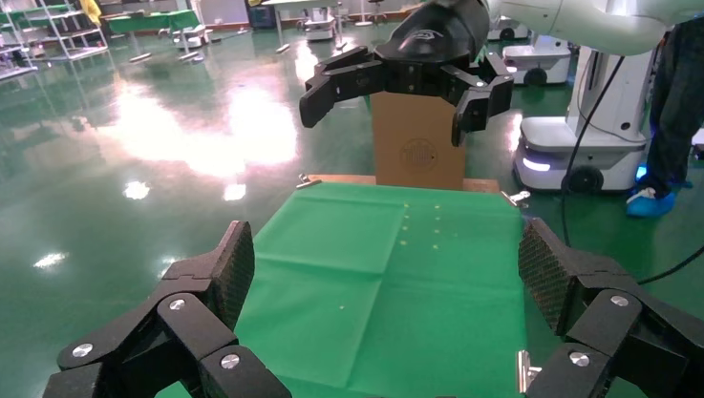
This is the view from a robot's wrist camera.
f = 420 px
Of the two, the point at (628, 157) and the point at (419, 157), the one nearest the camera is the point at (419, 157).
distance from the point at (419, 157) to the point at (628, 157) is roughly 49.0 inches
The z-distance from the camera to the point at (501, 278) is 32.5 inches.
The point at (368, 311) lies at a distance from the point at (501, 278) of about 11.1 inches.
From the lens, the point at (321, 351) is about 27.1 inches away.
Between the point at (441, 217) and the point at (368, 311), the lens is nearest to the point at (368, 311).
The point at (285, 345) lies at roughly 27.7 inches from the camera.
